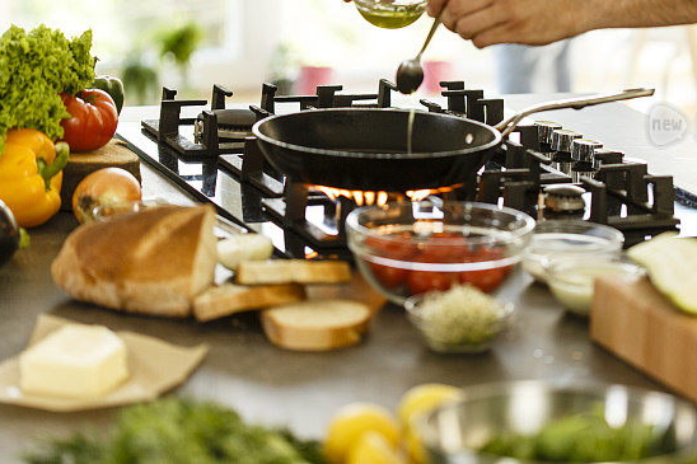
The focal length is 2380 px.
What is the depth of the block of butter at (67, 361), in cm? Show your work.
Edges: (18, 361), (127, 361)
Real size ≈ 8.8 cm
Size in the image = 127 − 18 = 109 px
Distance from the camera = focal length × real size / size in the image = 2380 × 8.8 / 109 = 192.1 cm
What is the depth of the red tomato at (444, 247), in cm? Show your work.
Edges: (419, 250), (470, 250)
Real size ≈ 4.4 cm
Size in the image = 470 − 419 = 51 px
Distance from the camera = focal length × real size / size in the image = 2380 × 4.4 / 51 = 205.3 cm
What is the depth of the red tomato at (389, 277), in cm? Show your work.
Edges: (370, 270), (407, 277)
Real size ≈ 3.2 cm
Size in the image = √((407 − 370)² + (277 − 270)²) = 38 px
Distance from the camera = focal length × real size / size in the image = 2380 × 3.2 / 38 = 200.4 cm
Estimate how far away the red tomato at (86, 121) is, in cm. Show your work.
Edges: (89, 88), (89, 152)
Real size ≈ 6.7 cm
Size in the image = 152 − 88 = 64 px
Distance from the camera = focal length × real size / size in the image = 2380 × 6.7 / 64 = 249.2 cm
